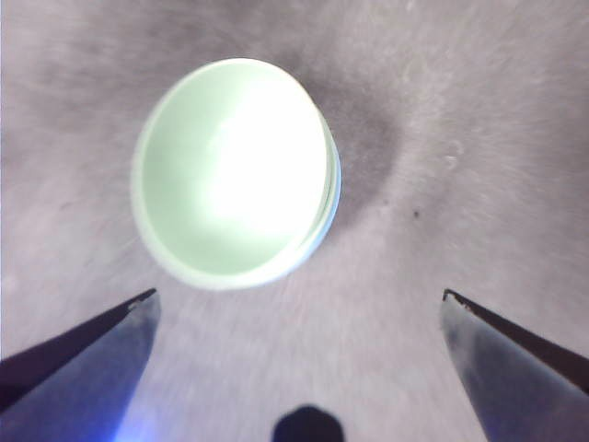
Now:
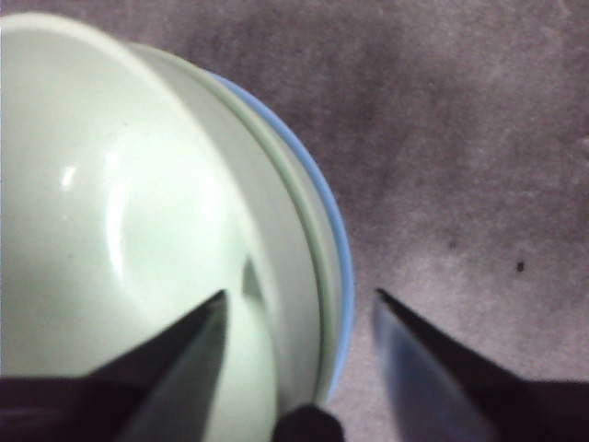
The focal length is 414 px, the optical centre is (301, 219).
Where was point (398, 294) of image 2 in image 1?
[357, 225]
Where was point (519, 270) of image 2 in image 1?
[415, 215]
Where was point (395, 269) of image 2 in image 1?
[356, 212]
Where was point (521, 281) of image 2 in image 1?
[416, 221]
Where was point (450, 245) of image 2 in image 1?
[385, 202]
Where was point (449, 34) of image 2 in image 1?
[393, 105]
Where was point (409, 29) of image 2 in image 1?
[375, 100]
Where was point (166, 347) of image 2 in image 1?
on the gripper
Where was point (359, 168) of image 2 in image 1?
[345, 160]
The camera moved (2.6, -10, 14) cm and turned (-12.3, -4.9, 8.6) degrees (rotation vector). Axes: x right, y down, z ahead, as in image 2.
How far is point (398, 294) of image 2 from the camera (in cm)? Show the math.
In image 1: (357, 225)
Lens distortion: small
Without the rotation = (357, 225) rotated by (12.3, 4.9, -8.6) degrees = (389, 123)
Disparity in y = 123 − 294 = -171 px
Pixels from centre = 123 − 219 = -96 px
Depth = (focal length × move down − pixels from centre × move ahead) ÷ disparity = (414 × (-10) − (-96) × 14) ÷ (-171) = (-4140 − (-1344)) ÷ (-171) = -2796 ÷ (-171) = 16.4 cm
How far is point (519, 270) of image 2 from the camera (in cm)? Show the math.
In image 1: (415, 215)
Lens distortion: small
Without the rotation = (415, 215) rotated by (12.3, 4.9, -8.6) degrees = (449, 102)
Disparity in y = 102 − 270 = -168 px
Pixels from centre = 102 − 219 = -117 px
Depth = (focal length × move down − pixels from centre × move ahead) ÷ disparity = (414 × (-10) − (-117) × 14) ÷ (-168) = (-4140 − (-1638)) ÷ (-168) = -2502 ÷ (-168) = 14.9 cm
